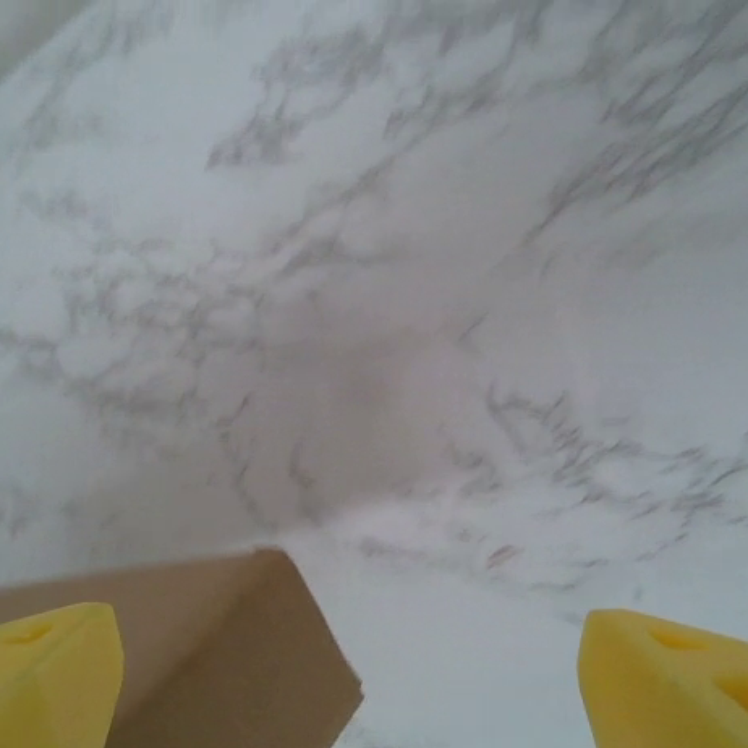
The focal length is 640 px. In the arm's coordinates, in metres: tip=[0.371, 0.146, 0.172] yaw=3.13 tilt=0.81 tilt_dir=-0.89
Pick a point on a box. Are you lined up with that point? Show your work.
Box: pixel (240, 684)
Going straight down, the gripper lands at: (605, 558)
Gap right in the image ≈ -0.052 m
Gap up in the image ≈ -0.022 m
Image right, in the arm's axes = (cos(yaw), sin(yaw)) = (cos(3.13), sin(3.13)) = (-1.000, 0.012)
Image up, in the arm's axes = (-sin(yaw), cos(yaw)) = (-0.012, -1.000)
Move = gap right * image right + gap up * image up = -0.052 * (-1.000, 0.012) + (-0.022) * (-0.012, -1.000) = (0.052, 0.021) m
Goal = tip + move = (0.371, 0.146) + (0.052, 0.021) = (0.423, 0.167) m
Length of the move = sqrt(0.052^2 + 0.021^2) = 0.056 m
Lined up (within 0.02 m)? 0.056 >= 0.02, so no
